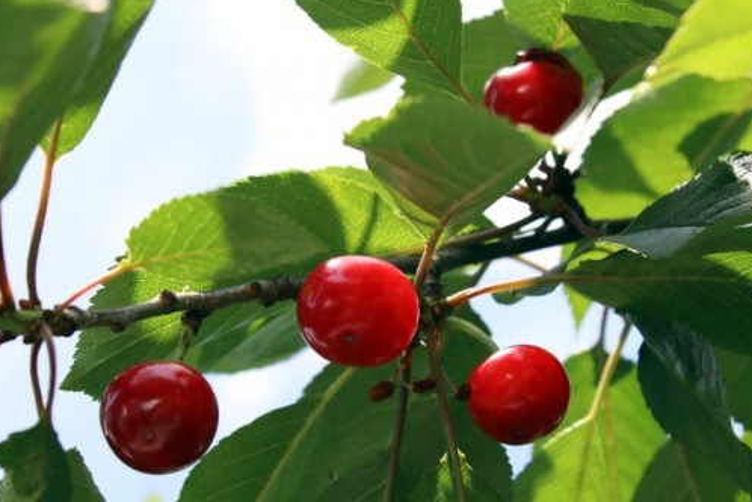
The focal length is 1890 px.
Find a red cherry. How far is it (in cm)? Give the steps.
Pixel: (357, 310)
Edge pixels: (296, 298), (417, 322)
Size in the image = √((417 − 296)² + (322 − 298)²) = 123 px
Actual size ≈ 2.0 cm
Depth = focal length × actual size ÷ size in the image = 1890 × 2.0 ÷ 123 = 30.7 cm
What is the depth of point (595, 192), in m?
0.433
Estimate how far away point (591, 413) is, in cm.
41.9
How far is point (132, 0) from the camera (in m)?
0.282
